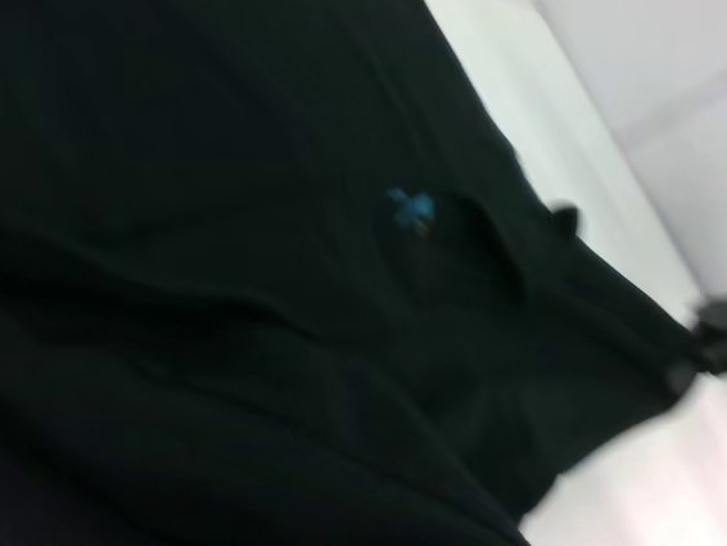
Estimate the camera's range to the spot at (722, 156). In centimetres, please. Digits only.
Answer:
85.3
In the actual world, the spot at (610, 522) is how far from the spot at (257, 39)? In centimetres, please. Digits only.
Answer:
32.2
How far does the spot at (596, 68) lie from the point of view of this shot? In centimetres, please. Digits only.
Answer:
90.5
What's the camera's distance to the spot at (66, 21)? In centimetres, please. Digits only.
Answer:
29.7
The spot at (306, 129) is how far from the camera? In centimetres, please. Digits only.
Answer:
38.2
